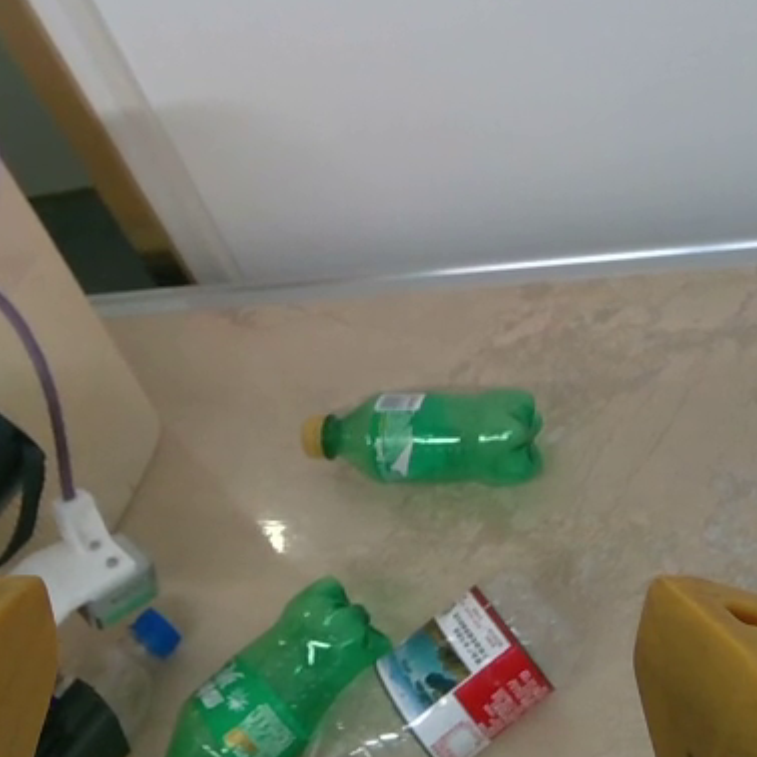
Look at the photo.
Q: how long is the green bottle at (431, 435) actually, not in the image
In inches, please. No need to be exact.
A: 6 in
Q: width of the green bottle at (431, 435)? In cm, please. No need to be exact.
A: 6 cm
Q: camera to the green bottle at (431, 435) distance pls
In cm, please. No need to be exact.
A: 49 cm
